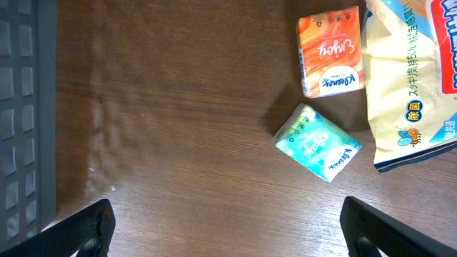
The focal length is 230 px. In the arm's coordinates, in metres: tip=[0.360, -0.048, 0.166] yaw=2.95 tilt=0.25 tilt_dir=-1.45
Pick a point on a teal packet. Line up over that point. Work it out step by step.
Teal packet: pixel (318, 143)
Where the gripper would land: (240, 125)
Error right in the image ≈ 0.080 m
Error up in the image ≈ -0.011 m
Image right, in the arm's axes = (cos(yaw), sin(yaw)) = (cos(2.95), sin(2.95)) = (-0.982, 0.190)
Image up, in the arm's axes = (-sin(yaw), cos(yaw)) = (-0.190, -0.982)
Move = error right · image right + error up · image up = 0.080 · (-0.982, 0.190) + (-0.011) · (-0.190, -0.982) = (-0.076, 0.026) m
Target = tip + move = (0.360, -0.048) + (-0.076, 0.026) = (0.284, -0.022) m
Length of the move = √((-0.076)² + 0.026²) = 0.080 m
Lined up before moving (within 0.02 m)? 0.080 ≥ 0.02, so no
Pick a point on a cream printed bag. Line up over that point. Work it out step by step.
Cream printed bag: pixel (414, 79)
Where the gripper would land: (240, 125)
Error right in the image ≈ 0.161 m
Error up in the image ≈ 0.055 m
Image right, in the arm's axes = (cos(yaw), sin(yaw)) = (cos(2.95), sin(2.95)) = (-0.982, 0.190)
Image up, in the arm's axes = (-sin(yaw), cos(yaw)) = (-0.190, -0.982)
Move = error right · image right + error up · image up = 0.161 · (-0.982, 0.190) + 0.055 · (-0.190, -0.982) = (-0.169, -0.023) m
Target = tip + move = (0.360, -0.048) + (-0.169, -0.023) = (0.191, -0.071) m
Length of the move = √((-0.169)² + (-0.023)²) = 0.171 m
Lined up before moving (within 0.02 m)? 0.171 ≥ 0.02, so no
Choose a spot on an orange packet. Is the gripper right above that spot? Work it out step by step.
Orange packet: pixel (330, 51)
Where the gripper would land: (240, 125)
Error right in the image ≈ 0.082 m
Error up in the image ≈ 0.078 m
Image right, in the arm's axes = (cos(yaw), sin(yaw)) = (cos(2.95), sin(2.95)) = (-0.982, 0.190)
Image up, in the arm's axes = (-sin(yaw), cos(yaw)) = (-0.190, -0.982)
Move = error right · image right + error up · image up = 0.082 · (-0.982, 0.190) + 0.078 · (-0.190, -0.982) = (-0.095, -0.061) m
Target = tip + move = (0.360, -0.048) + (-0.095, -0.061) = (0.265, -0.109) m
Length of the move = √((-0.095)² + (-0.061)²) = 0.113 m
Lined up (within 0.02 m)? 0.113 ≥ 0.02, so no
